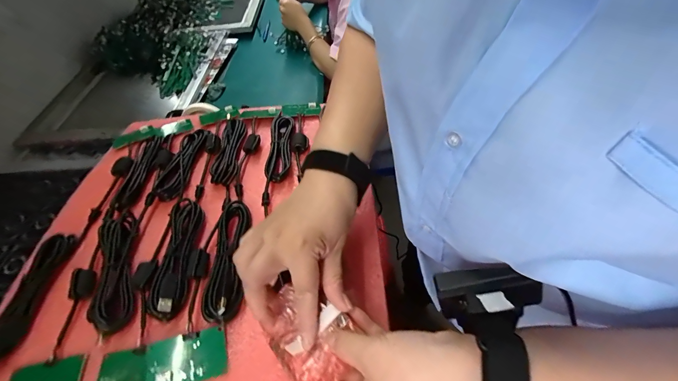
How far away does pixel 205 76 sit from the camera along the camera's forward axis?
0.917 metres

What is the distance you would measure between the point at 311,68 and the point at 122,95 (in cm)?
54.2

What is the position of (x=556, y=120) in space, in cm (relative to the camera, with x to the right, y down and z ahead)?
(9.5, -3.1, 13.9)

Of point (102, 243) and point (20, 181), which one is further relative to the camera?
point (20, 181)

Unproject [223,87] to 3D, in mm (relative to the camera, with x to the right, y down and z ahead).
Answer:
(-331, -296, 915)

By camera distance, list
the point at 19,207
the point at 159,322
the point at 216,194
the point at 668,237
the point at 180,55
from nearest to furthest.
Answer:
the point at 668,237, the point at 159,322, the point at 216,194, the point at 19,207, the point at 180,55

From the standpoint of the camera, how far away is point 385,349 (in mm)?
209

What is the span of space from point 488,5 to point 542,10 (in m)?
0.027

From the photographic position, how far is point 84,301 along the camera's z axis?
348mm

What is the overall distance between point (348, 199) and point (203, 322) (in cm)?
19.5

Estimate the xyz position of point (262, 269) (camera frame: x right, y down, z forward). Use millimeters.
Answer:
(-62, 64, 257)

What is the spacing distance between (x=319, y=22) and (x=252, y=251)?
1118mm

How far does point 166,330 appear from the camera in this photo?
328mm

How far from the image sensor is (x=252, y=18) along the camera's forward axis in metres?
1.126

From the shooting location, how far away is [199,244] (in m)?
0.387

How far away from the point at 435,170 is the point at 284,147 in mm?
311

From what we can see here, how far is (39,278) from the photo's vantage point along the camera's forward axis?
14.08 inches

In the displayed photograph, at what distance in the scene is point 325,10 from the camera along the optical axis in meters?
1.176

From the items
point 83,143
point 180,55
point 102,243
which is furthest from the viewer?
point 180,55

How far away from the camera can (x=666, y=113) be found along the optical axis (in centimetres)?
10.9

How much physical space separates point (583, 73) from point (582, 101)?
1.2 centimetres

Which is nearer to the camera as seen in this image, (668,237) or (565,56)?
(668,237)

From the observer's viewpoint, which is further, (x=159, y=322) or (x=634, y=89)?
(x=159, y=322)
